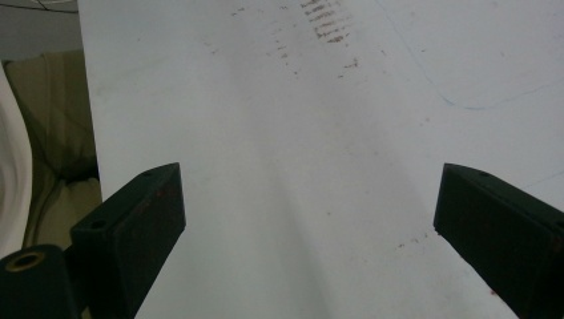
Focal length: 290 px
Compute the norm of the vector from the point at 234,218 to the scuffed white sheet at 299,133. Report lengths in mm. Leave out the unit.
88
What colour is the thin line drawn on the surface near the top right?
The thin line is blue.
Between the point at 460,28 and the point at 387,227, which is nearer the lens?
point at 387,227
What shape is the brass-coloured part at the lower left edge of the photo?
It is round, like a ring.
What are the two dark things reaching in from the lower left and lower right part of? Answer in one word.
Gripper
